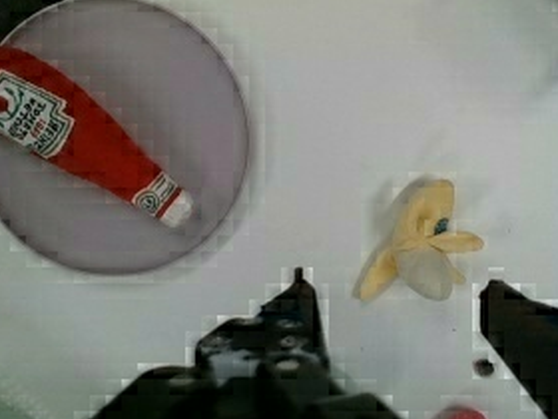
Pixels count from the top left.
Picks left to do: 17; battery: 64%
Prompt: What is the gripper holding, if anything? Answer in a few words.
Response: Nothing, it's empty

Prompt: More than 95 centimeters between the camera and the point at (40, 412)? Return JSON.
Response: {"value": false}

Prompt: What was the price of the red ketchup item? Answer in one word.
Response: Unknown

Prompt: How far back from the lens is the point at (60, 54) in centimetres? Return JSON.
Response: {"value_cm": 56.2}

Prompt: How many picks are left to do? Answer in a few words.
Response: 17 picks

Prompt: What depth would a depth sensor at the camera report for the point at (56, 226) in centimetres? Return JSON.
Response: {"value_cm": 56.5}

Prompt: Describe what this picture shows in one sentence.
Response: A red ketchup bottle-shaped item lies on a round grey plate on a white surface, with a yellow peeled-banana-like toy to the right and black gripper parts at the bottom and right edges.

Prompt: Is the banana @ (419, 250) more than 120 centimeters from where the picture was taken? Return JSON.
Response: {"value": false}

